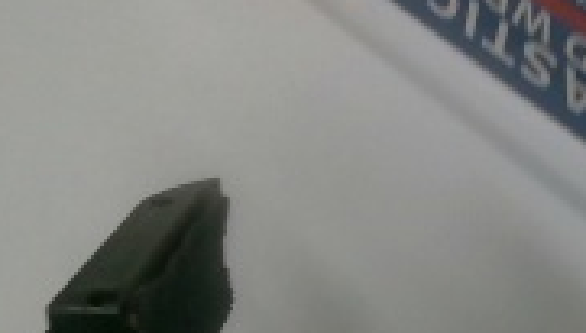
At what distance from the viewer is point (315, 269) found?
0.18 meters

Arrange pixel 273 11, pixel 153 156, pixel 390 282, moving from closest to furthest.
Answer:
pixel 390 282
pixel 153 156
pixel 273 11

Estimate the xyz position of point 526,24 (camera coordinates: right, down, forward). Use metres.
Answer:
(0.059, -0.036, 0.175)

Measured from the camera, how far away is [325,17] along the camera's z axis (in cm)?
22.3

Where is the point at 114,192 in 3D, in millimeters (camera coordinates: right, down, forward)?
(-46, 7, 191)

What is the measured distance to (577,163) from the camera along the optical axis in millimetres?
191

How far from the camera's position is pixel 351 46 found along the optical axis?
217mm

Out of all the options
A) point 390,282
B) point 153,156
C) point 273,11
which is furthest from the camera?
point 273,11

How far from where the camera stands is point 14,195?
0.19m

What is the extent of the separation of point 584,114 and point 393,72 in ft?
0.19

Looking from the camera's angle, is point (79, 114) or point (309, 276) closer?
point (309, 276)

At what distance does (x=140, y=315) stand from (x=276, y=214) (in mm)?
115

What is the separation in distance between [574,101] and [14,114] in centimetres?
15.4

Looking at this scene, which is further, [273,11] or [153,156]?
[273,11]

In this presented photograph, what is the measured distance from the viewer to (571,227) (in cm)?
18.0

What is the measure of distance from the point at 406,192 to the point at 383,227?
1.3 centimetres

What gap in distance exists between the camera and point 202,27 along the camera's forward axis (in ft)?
0.73

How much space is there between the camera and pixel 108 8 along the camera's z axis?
22.9 centimetres

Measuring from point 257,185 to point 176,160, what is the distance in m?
0.02

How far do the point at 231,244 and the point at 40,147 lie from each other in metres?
0.06

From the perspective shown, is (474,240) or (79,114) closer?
(474,240)

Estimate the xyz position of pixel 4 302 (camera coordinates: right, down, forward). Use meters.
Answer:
(-0.069, 0.033, 0.175)

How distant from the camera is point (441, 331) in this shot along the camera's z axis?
166mm
